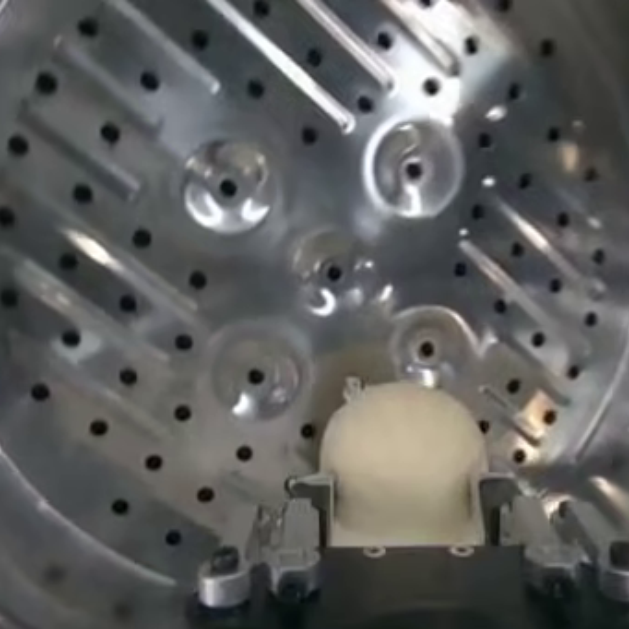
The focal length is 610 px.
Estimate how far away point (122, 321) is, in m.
0.218
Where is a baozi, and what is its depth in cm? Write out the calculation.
Location: (403, 462)
Edge pixels: (320, 462), (487, 462)
Apparent size = 487 - 320 = 167 px
True size ≈ 6.4 cm
Distance = focal length × true size / apparent size = 610 × 6.4 / 167 = 23.4 cm
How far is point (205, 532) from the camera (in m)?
0.251
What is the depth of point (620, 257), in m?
0.252
